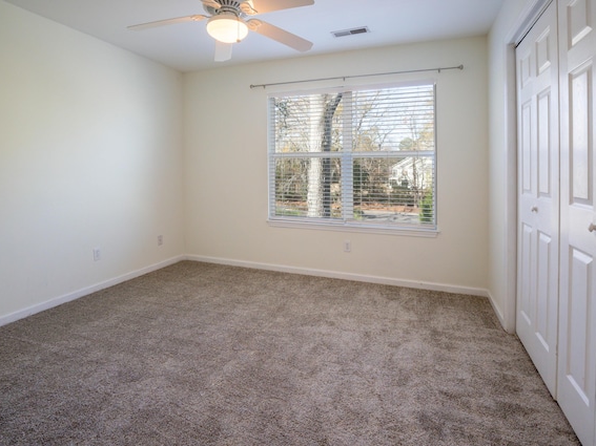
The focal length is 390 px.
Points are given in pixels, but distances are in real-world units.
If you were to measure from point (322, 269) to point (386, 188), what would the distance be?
1.15 m

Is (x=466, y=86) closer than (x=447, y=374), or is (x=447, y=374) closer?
(x=447, y=374)

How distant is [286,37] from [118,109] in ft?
7.49

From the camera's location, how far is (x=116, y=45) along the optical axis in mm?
3965

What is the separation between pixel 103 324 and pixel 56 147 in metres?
1.63

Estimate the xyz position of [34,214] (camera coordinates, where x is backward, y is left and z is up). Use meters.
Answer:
(-3.22, 2.22, 0.07)

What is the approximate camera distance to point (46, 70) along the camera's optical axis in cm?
329

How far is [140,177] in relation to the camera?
4409mm

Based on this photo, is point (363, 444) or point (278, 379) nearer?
point (363, 444)

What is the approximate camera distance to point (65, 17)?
10.6ft

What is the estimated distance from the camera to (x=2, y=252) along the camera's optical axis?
299cm

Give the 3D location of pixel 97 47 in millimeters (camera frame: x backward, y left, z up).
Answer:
(-3773, 1961, 1714)

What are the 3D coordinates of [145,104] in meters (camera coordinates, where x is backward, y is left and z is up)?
(-4.43, 1.74, 1.36)

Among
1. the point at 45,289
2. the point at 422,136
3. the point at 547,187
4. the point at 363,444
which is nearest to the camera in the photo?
the point at 363,444

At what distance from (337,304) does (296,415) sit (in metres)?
1.70

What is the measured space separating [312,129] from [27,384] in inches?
137

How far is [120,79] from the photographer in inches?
160

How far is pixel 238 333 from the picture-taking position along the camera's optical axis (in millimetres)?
2909

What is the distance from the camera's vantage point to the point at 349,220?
4389mm

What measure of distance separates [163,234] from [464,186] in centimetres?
344

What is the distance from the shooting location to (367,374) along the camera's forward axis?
7.70 ft

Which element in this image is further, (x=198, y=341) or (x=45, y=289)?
(x=45, y=289)

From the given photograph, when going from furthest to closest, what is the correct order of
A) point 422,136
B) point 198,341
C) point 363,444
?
point 422,136 > point 198,341 > point 363,444
